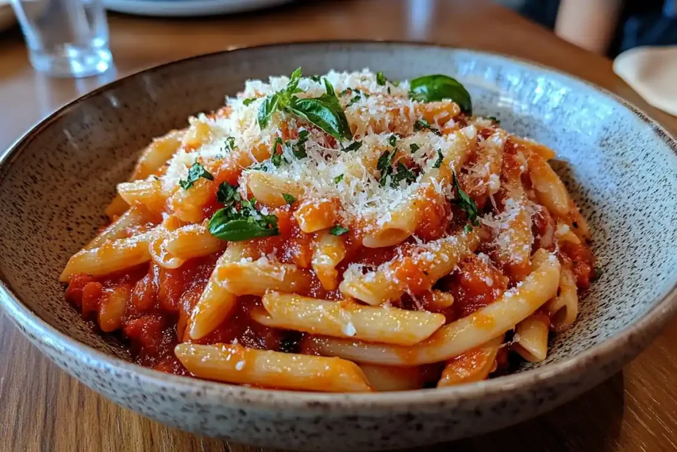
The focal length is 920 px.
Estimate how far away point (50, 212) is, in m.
0.317
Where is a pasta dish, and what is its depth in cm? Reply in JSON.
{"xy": [337, 239], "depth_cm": 27.6}
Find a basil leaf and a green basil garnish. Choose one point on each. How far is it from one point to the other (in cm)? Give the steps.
Basil leaf: pixel (238, 227), depth ≈ 27.7 cm
Green basil garnish: pixel (308, 108), depth ≈ 29.3 cm
Offset across the image ≈ 4.3 cm
Depth offset = 29.3 - 27.7 = 1.6 cm
Distance = sqrt(offset across the image^2 + depth offset^2) = sqrt(4.3^2 + 1.6^2) = 4.6 cm
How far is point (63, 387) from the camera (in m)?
0.282
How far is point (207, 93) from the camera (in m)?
0.390
